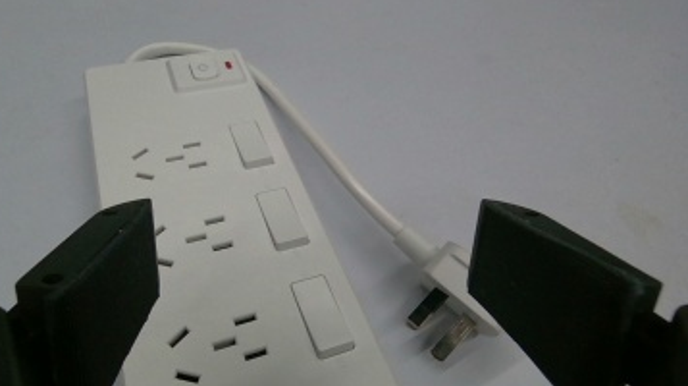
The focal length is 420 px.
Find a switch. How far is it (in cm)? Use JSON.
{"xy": [330, 336], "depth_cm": 14.3}
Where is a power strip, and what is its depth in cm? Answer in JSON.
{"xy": [257, 369], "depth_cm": 13.7}
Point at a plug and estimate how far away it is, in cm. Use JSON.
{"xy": [444, 261], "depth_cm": 15.7}
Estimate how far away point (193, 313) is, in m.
0.147
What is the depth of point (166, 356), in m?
0.138
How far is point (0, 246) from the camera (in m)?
0.183
